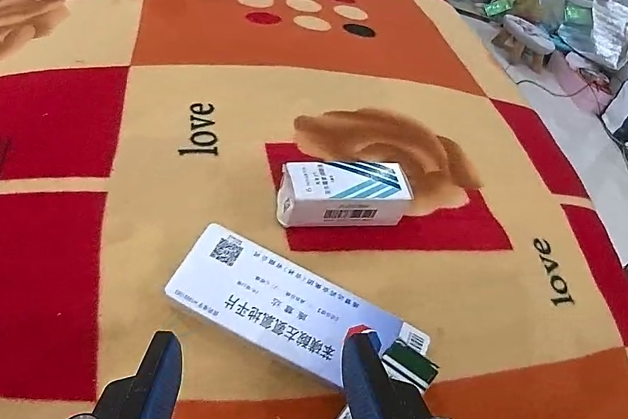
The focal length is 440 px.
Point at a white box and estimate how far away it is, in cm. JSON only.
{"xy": [320, 191], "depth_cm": 22.8}
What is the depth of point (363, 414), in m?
0.094
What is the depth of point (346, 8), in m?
0.431
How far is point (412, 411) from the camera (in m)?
0.084
